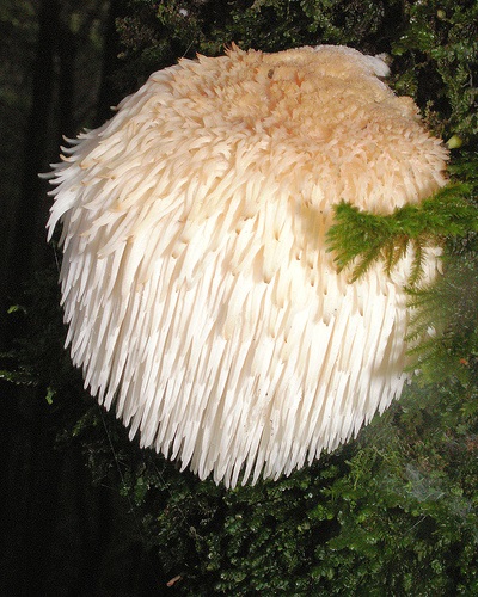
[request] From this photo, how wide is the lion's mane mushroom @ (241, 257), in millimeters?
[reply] approximately 190 mm
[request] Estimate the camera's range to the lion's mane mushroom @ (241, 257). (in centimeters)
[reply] approximately 30.6 cm
